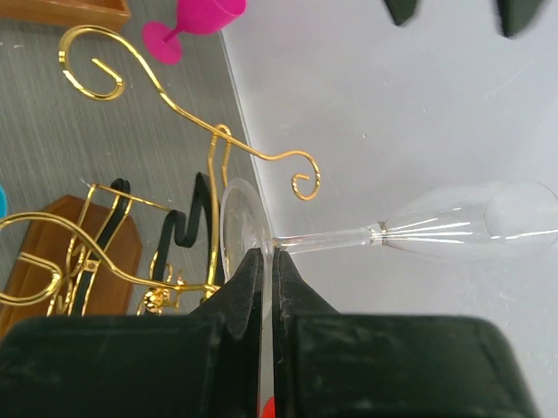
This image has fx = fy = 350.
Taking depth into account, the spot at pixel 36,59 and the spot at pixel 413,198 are 56.5cm apart.
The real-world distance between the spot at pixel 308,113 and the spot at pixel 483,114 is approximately 28.3cm.
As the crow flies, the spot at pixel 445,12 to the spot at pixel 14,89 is 57.1cm.
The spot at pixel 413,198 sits 55.7cm from the camera.
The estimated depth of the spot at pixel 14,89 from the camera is 41.3cm.
